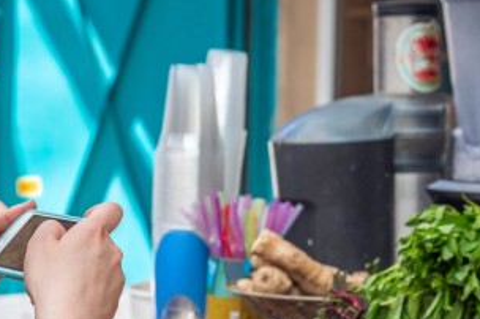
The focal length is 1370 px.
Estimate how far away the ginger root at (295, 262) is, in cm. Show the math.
Endpoints: (252, 245), (331, 290)
True size ≈ 21.2 cm
Apparent size = √((331 − 252)² + (290 − 245)²) = 91 px
Depth = focal length × true size / apparent size = 1370 × 21.2 / 91 = 319.2 cm
